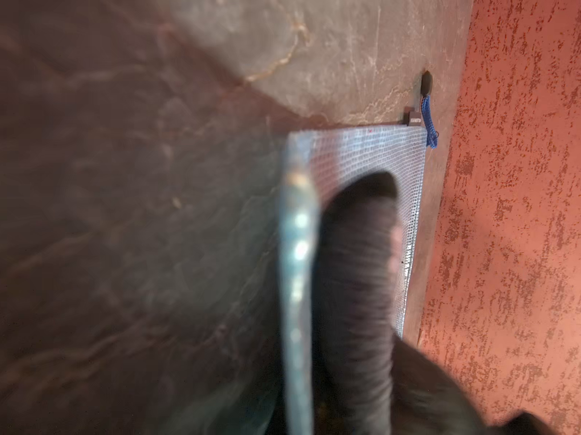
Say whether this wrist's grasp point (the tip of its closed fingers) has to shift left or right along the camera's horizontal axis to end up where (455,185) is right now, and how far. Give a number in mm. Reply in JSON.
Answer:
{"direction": "right", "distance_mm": 344}

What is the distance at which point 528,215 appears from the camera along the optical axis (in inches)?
16.94

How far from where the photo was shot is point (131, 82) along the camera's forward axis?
0.041 meters

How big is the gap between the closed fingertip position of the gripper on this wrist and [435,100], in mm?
279

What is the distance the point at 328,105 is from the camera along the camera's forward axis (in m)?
0.088

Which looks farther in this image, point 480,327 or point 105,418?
point 480,327

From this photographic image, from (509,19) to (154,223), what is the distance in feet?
2.036

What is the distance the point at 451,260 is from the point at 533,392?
30.3 cm

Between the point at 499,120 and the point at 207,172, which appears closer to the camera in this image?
the point at 207,172

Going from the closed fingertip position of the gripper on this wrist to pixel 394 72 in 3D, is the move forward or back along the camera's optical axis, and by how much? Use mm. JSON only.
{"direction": "forward", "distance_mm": 44}

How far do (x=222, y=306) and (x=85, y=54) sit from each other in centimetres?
5.2

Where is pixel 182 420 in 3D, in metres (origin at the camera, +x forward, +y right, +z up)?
(0.060, -0.025, -0.045)

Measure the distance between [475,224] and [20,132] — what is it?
62.0 centimetres

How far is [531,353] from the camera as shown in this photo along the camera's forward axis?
47.2cm

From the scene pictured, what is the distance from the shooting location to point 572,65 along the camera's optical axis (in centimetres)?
35.9

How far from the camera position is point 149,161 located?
0.045 m

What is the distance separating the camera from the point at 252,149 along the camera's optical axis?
2.50 inches

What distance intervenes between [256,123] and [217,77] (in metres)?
0.013

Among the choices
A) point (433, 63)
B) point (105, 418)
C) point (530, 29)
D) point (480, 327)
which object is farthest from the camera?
point (480, 327)

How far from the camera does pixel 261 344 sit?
80 mm

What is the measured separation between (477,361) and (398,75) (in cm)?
67.1

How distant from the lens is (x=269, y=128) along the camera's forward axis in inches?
2.63

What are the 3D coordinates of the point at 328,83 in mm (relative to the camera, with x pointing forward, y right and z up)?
(86, 14, 45)

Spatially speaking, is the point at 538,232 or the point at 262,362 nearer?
the point at 262,362

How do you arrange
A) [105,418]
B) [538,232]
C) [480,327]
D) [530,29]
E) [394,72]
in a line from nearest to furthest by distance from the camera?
[105,418]
[394,72]
[530,29]
[538,232]
[480,327]

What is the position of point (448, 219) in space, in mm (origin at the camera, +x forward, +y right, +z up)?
(513, 349, -4)

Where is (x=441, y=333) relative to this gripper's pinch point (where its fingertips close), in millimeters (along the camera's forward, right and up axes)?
(480, 366, -218)
